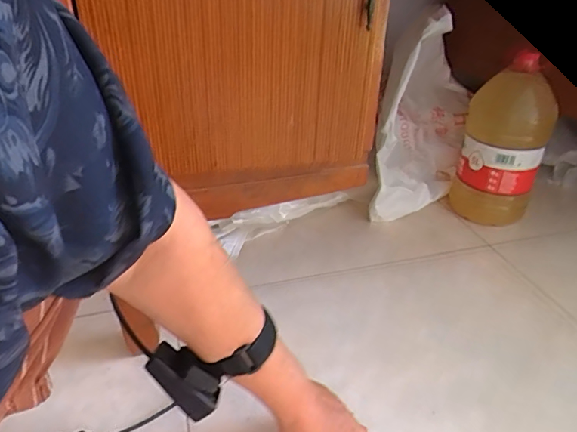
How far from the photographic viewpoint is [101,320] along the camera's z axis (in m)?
0.67

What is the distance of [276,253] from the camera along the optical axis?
84.4 cm

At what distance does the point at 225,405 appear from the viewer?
22.39 inches

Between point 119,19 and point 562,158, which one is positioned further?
point 562,158

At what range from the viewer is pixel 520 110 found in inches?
33.12

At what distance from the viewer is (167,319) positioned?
0.35m

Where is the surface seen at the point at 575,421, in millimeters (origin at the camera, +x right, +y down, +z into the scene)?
(354, 253, 564)

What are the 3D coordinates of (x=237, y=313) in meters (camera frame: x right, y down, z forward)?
(-0.040, 0.077, 0.357)

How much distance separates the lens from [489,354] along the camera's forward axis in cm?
65.3

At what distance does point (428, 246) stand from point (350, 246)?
15.4 cm

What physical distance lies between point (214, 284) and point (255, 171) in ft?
0.67

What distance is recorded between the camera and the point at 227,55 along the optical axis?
1.467ft

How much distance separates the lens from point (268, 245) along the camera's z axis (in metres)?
0.86

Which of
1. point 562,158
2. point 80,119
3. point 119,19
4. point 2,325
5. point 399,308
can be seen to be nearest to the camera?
point 2,325

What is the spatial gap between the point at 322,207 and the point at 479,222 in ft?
1.13

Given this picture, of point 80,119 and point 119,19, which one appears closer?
point 80,119

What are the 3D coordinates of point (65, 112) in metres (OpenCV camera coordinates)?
(-0.101, -0.047, 0.206)

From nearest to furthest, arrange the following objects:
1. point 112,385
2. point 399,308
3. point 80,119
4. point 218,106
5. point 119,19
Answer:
point 80,119 < point 119,19 < point 218,106 < point 112,385 < point 399,308

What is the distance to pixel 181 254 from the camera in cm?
31.3

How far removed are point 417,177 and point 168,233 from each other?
832 mm

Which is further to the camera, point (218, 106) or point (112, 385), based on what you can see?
point (112, 385)

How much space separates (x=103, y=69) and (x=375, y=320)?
0.58 meters

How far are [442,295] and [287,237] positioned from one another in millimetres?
298
